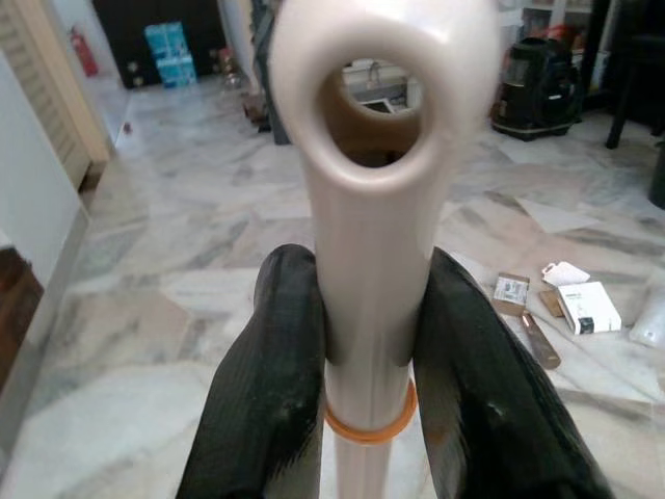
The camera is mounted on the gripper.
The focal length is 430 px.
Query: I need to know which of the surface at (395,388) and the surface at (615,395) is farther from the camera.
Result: the surface at (615,395)
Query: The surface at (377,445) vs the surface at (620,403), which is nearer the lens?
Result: the surface at (377,445)
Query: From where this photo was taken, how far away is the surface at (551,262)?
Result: 1255 mm
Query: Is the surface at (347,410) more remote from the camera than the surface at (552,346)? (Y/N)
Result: N
